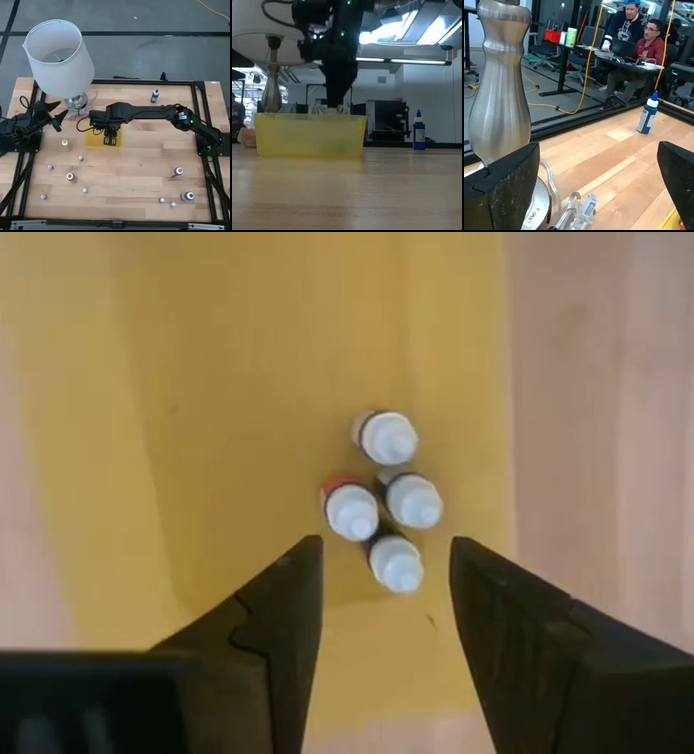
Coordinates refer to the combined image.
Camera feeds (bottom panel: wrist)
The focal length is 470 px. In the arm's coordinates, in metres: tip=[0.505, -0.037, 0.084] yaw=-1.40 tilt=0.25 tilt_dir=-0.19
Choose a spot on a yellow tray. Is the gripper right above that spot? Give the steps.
Yellow tray: at (227, 406)
Spot straight below the gripper: (361, 531)
Error right in the picture ≈ -0.048 m
Error up in the picture ≈ 0.043 m
Picture right, in the arm's axes = (cos(yaw), sin(yaw)) = (cos(-1.40), sin(-1.40)) = (0.170, -0.985)
Picture up, in the arm's axes = (-sin(yaw), cos(yaw)) = (0.985, 0.170)
Move = error right * picture right + error up * picture up = -0.048 * (0.170, -0.985) + 0.043 * (0.985, 0.170) = (0.034, 0.055) m
Goal = tip + move = (0.505, -0.037) + (0.034, 0.055) = (0.539, 0.018) m
Distance to move = sqrt(0.034^2 + 0.055^2) = 0.065 m
Lined up (within 0.02 m)? 0.065 >= 0.02, so no
